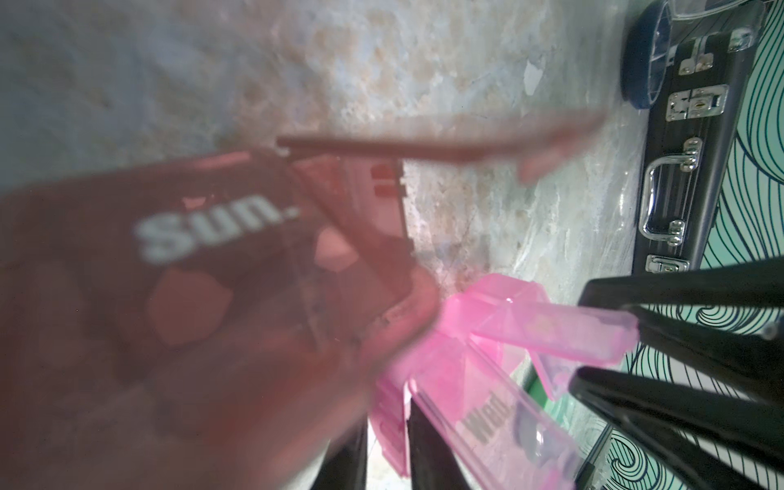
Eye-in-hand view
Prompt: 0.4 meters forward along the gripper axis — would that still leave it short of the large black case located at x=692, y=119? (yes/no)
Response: No.

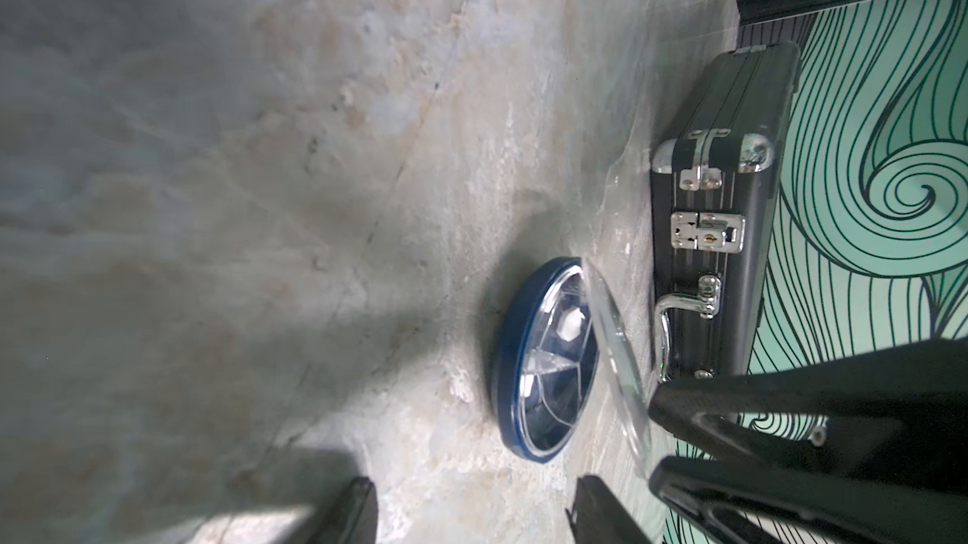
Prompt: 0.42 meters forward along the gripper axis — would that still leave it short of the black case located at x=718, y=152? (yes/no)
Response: No.

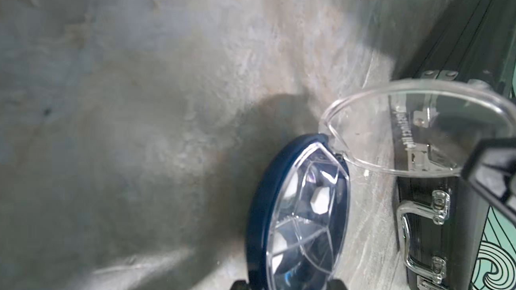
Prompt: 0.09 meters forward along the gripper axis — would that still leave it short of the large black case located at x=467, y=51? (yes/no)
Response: Yes.

